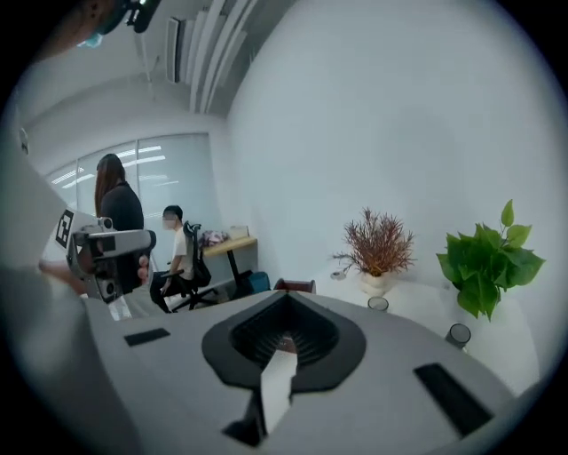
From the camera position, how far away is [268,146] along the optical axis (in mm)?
927

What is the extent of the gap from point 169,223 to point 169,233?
372 mm

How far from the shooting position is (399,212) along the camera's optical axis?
372 millimetres

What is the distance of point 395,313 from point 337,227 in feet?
1.342

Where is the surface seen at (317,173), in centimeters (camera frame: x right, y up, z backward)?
(14.8, 26.1, -63.0)

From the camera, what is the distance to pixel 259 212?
4.185 feet

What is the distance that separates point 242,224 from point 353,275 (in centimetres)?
160.3

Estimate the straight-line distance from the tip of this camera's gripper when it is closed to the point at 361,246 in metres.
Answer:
0.391

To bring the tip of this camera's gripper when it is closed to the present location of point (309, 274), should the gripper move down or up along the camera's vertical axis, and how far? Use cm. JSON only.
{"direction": "down", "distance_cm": 26.0}

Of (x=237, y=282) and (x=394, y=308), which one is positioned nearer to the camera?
(x=394, y=308)

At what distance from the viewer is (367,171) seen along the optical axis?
0.433 m

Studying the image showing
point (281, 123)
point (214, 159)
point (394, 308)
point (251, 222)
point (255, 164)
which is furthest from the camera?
point (214, 159)

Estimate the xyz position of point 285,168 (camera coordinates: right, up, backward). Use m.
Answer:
(-0.012, 0.374, -0.823)

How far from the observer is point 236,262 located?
1924mm

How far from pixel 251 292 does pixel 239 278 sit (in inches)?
11.16

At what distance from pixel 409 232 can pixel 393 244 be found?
9.3cm

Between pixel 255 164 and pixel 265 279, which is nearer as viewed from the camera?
pixel 255 164

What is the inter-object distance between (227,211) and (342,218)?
5.828 feet

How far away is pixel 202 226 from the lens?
1745 mm

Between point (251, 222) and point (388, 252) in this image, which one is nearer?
point (388, 252)

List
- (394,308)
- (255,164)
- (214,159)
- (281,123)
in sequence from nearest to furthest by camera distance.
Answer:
(394,308)
(281,123)
(255,164)
(214,159)

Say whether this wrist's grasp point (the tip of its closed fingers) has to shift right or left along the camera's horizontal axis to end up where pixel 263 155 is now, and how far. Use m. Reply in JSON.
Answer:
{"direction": "left", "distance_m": 0.189}

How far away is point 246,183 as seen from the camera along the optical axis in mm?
1429

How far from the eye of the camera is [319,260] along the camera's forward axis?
0.745 m

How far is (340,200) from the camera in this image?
56.1 cm

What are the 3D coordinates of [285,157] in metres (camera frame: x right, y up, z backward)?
(-0.012, 0.437, -0.799)

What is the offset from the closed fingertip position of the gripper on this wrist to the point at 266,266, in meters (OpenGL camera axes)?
(-0.221, -0.388, -1.349)
